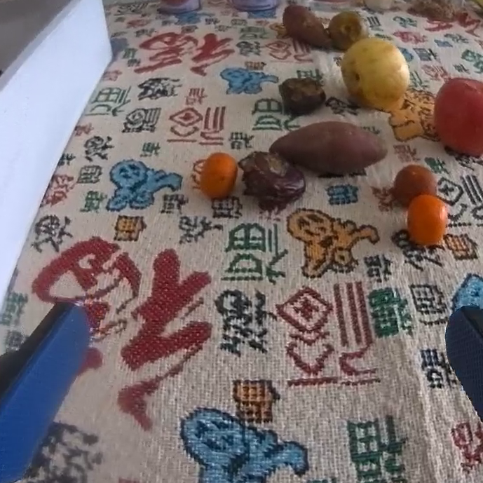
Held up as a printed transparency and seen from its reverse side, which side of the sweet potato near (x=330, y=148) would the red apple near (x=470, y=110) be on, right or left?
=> left
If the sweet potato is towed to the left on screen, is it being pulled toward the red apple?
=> no
